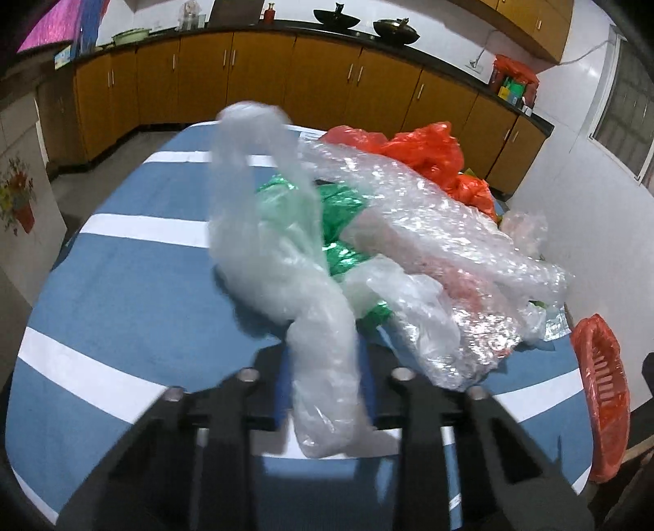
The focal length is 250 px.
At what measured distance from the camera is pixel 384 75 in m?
1.120

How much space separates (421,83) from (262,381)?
166.4 centimetres

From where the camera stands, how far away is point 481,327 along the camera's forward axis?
0.409 feet

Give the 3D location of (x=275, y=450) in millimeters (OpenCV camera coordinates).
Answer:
(-25, 91, 99)

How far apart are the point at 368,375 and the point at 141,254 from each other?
17.8cm

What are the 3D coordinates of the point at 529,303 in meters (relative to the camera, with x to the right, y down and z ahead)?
(0.173, 0.031, 0.161)

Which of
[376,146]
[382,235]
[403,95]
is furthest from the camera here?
[403,95]

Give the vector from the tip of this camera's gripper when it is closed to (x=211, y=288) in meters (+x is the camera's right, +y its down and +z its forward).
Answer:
(-0.075, -0.021, 0.021)

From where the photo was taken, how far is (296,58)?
105.4cm

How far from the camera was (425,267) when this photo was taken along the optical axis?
0.432 ft

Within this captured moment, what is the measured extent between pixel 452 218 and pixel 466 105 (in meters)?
1.685

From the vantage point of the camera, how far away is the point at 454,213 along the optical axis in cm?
13.5

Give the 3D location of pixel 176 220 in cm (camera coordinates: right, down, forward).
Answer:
(-12.6, -4.0, 18.3)

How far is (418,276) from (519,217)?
167 millimetres

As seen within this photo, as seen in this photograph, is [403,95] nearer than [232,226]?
No

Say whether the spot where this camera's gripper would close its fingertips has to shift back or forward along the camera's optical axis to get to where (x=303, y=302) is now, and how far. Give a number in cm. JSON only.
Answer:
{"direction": "back", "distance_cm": 2.1}

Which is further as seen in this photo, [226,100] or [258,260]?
[226,100]

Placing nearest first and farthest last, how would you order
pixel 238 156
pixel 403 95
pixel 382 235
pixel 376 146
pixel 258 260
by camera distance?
pixel 238 156
pixel 258 260
pixel 382 235
pixel 376 146
pixel 403 95

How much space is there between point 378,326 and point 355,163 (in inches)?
3.98

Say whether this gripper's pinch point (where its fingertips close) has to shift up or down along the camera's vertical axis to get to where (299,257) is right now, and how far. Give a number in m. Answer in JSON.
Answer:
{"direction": "up", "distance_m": 0.039}

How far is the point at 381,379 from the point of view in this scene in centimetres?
8.0

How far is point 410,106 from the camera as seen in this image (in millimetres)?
1260

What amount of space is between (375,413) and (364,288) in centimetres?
5.8

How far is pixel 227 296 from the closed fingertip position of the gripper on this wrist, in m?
0.068

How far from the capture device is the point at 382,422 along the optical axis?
2.61 inches

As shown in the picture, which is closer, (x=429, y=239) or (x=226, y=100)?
(x=429, y=239)

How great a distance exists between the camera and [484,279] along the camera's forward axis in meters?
0.124
